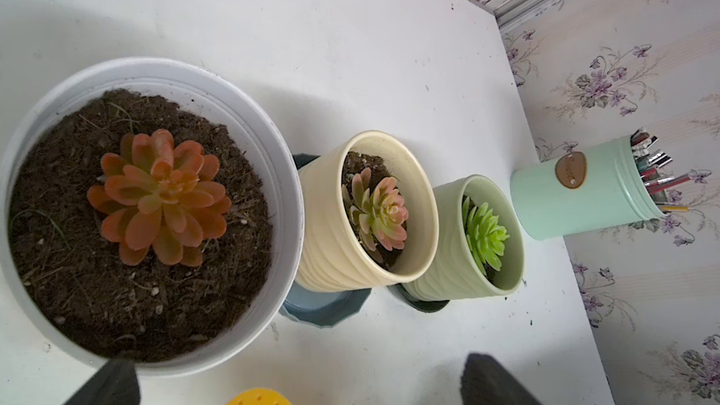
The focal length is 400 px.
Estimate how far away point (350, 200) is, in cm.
30.7
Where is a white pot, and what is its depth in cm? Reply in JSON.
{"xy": [336, 265], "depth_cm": 27.6}
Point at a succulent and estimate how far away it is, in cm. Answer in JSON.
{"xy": [164, 205], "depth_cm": 18.4}
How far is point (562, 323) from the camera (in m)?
0.580
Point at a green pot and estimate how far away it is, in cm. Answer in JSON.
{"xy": [452, 278], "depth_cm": 35.2}
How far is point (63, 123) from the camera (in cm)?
18.3
